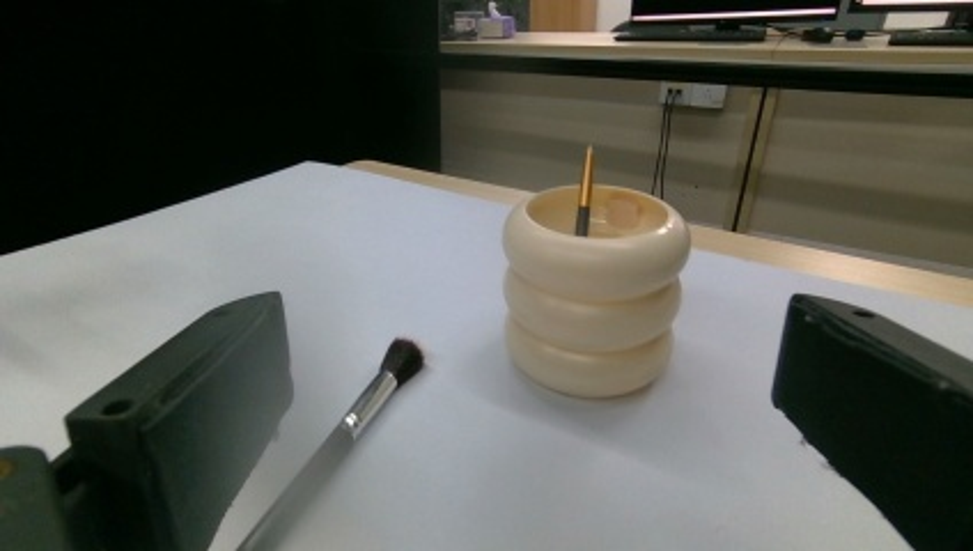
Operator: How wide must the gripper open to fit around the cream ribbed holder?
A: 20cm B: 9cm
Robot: B: 9cm
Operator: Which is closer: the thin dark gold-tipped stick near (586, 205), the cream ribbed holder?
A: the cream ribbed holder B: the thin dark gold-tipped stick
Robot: A: the cream ribbed holder
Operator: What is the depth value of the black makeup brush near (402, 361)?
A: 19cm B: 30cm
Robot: B: 30cm
